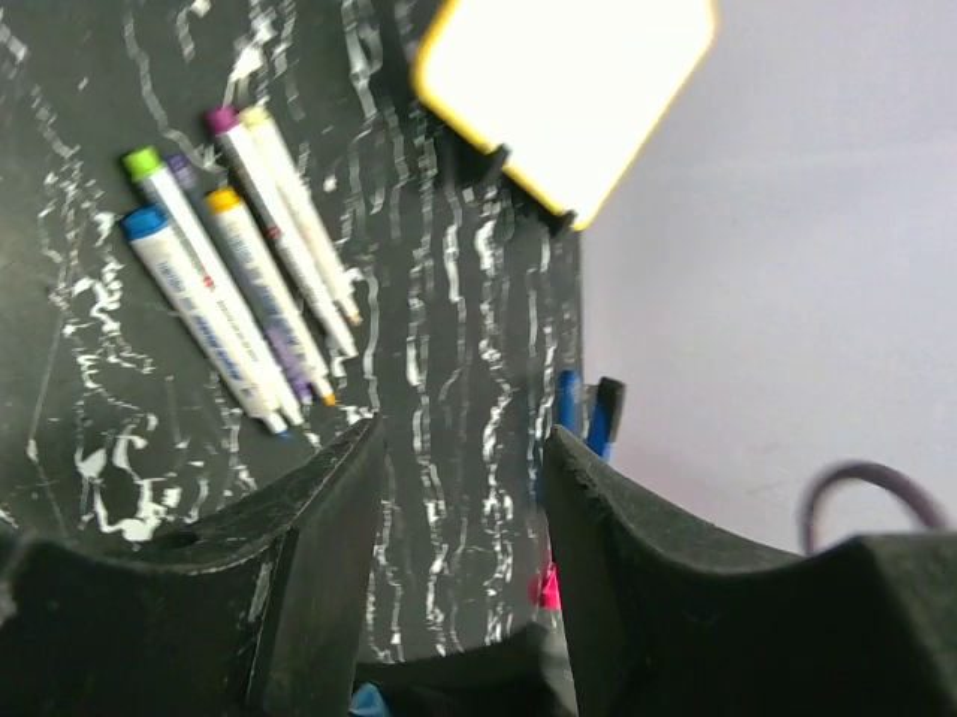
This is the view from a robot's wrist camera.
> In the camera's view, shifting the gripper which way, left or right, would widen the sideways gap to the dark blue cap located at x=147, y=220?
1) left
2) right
2
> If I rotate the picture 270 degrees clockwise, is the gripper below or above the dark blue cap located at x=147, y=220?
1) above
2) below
1
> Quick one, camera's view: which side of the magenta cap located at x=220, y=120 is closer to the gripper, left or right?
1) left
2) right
2
